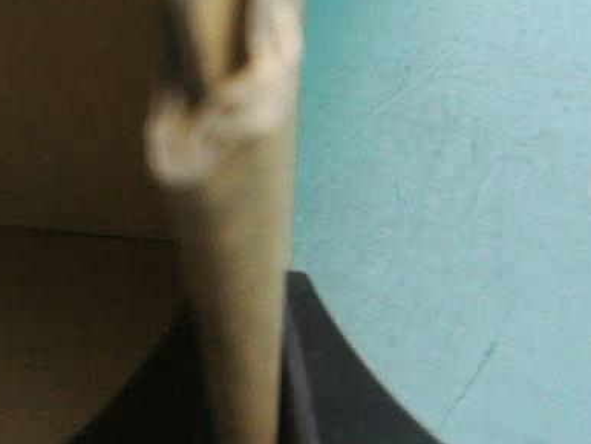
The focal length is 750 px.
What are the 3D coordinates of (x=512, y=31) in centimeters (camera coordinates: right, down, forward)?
(8.4, -7.4, 29.3)

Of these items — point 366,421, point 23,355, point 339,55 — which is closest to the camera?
point 366,421

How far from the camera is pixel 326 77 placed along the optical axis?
0.280 metres

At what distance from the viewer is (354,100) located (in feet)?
0.901

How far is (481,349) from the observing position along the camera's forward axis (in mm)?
229

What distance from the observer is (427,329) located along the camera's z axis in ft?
0.760

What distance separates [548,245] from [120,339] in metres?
0.135

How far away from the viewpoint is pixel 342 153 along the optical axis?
26.3 cm

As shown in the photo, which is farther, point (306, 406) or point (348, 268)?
point (348, 268)

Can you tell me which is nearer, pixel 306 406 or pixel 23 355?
pixel 306 406

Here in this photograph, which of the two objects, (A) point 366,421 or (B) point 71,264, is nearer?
(A) point 366,421

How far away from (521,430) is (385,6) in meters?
0.164

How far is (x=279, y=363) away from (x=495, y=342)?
15.0 cm

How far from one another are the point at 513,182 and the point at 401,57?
0.064 m

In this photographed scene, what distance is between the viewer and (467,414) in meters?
0.220

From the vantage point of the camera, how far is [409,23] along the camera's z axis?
0.295 metres

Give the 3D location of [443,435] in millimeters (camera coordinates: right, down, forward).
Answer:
(39, 57, 217)

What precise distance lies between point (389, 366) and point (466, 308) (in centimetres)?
3.0

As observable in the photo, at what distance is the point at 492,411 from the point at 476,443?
0.033 feet

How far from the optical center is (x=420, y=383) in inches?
8.80

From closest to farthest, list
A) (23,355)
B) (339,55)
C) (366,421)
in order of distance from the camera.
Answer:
(366,421), (23,355), (339,55)

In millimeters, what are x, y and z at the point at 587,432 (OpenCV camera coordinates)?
(77, 55, 219)

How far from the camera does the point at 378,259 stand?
24.3 centimetres
